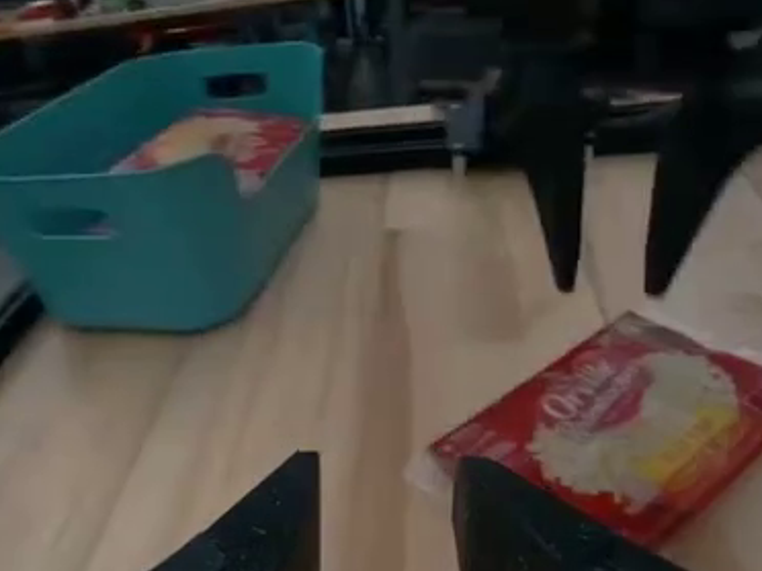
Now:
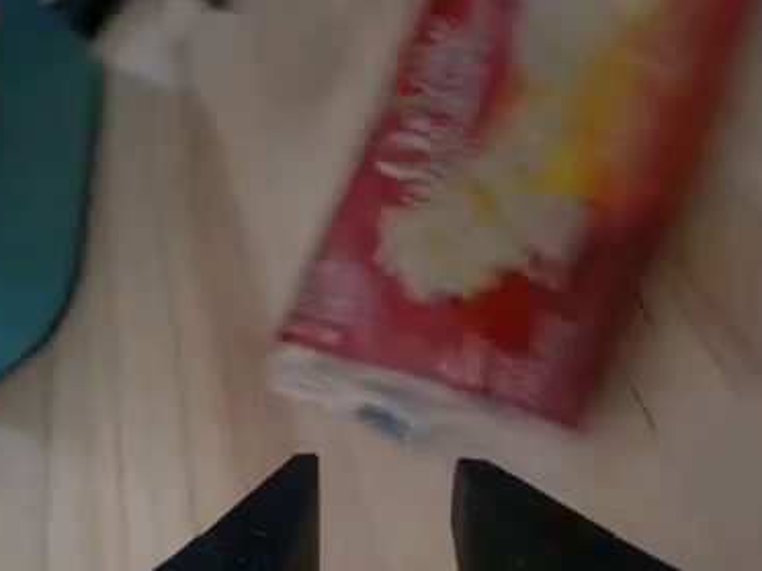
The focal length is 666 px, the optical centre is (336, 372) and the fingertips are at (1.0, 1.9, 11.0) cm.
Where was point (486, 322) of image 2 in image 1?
[585, 510]
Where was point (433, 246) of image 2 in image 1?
[565, 460]
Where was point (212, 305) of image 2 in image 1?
[366, 401]
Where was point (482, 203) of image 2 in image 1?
[599, 457]
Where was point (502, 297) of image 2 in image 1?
[596, 502]
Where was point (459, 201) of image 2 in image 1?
[586, 449]
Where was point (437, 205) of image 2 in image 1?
[573, 443]
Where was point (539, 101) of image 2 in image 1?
[644, 427]
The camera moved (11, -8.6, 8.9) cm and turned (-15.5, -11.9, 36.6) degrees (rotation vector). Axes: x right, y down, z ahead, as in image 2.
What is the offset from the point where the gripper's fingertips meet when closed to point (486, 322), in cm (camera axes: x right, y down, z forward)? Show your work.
Match in image 1: (585, 510)
Lens distortion: small
Without the rotation = (585, 510) rotated by (15.5, 11.9, -36.6) degrees = (735, 100)
Parallax in x = 735 - 486 = 249 px
Pixels from centre = 735 - 336 = 399 px
Depth = (focal length * move right - pixels from centre * move ahead) / parallax = (666 * 11 - 399 * 8.9) / 249 = (7326 - 3551.1) / 249 = 3774.9 / 249 = 15.2 cm
Right of the camera = (x - centre x) * depth / focal length = (486 - 336) * 15.2 / 666 = 3.4 cm
Down from the camera = (y - centre y) * depth / focal length = (322 - 372) * 15.2 / 666 = -1.1 cm
From the fingertips = (right, down, depth) - fingertips = (3.4, -1.1, 15.2) - (1.0, 1.9, 11.0) = (2.4, -3.0, 4.2) cm
Would the fingertips close on that exact spot? no
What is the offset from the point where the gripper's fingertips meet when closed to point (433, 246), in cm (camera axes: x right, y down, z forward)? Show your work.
Match in image 1: (565, 460)
Lens distortion: small
Without the rotation = (565, 460) rotated by (15.5, 11.9, -36.6) degrees = (684, 67)
Parallax in x = 684 - 433 = 251 px
Pixels from centre = 684 - 336 = 348 px
Depth = (focal length * move right - pixels from centre * move ahead) / parallax = (666 * 11 - 348 * 8.9) / 251 = (7326 - 3097.2) / 251 = 4228.8 / 251 = 16.8 cm
Right of the camera = (x - centre x) * depth / focal length = (433 - 336) * 16.8 / 666 = 2.4 cm
Down from the camera = (y - centre y) * depth / focal length = (246 - 372) * 16.8 / 666 = -3.2 cm
From the fingertips = (right, down, depth) - fingertips = (2.4, -3.2, 16.8) - (1.0, 1.9, 11.0) = (1.4, -5.1, 5.8) cm
Would the fingertips close on that exact spot? no
